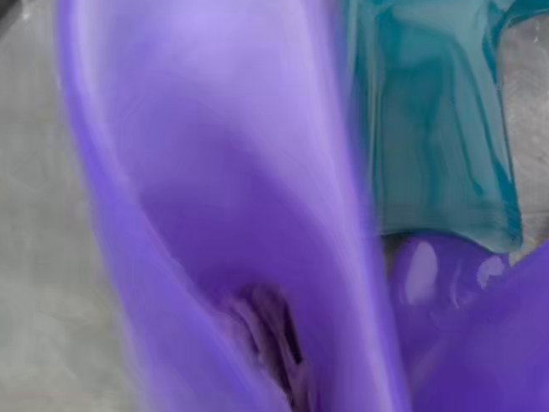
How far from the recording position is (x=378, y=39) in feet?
1.265

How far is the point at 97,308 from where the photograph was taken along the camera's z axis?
341mm

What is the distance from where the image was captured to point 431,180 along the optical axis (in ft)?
1.125

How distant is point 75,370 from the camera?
325mm

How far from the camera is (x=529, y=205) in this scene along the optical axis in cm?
41.2

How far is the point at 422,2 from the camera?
15.65 inches

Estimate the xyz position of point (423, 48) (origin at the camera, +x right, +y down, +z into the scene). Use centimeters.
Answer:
(10.3, -9.9, 38.5)

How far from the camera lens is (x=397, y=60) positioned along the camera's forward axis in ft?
1.249

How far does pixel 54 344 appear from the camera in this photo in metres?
0.330

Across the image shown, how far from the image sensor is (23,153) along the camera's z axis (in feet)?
1.224
